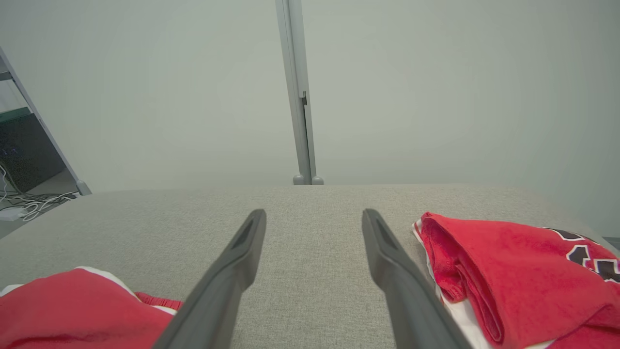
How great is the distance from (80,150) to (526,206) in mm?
1387

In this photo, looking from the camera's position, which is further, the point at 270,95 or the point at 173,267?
the point at 270,95

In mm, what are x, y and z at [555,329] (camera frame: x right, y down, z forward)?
(207, 114, 188)

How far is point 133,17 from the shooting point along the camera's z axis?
2.110ft

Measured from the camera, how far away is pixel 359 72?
24.33 inches

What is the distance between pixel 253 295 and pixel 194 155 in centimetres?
72.3

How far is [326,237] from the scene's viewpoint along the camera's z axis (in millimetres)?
334

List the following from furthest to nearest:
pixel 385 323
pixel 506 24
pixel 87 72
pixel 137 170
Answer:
pixel 137 170
pixel 87 72
pixel 506 24
pixel 385 323

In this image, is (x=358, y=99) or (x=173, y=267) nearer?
(x=173, y=267)

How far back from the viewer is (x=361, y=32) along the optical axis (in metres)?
0.571

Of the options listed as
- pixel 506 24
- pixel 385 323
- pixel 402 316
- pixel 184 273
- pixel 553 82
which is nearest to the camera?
pixel 402 316

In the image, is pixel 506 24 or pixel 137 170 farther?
pixel 137 170

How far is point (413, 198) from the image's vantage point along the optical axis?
41.7cm

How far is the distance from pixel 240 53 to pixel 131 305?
662 mm

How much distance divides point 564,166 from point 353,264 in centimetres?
77.4

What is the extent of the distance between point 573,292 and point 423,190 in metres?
0.256

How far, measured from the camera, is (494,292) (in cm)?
20.2

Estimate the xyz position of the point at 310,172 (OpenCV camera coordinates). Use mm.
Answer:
(3, -74, 822)

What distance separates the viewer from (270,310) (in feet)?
0.812

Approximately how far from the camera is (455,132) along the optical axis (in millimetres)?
654

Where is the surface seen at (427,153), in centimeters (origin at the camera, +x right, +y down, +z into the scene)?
(34.9, -11.9, 69.9)

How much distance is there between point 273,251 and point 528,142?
0.753 m

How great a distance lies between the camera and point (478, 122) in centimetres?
62.9
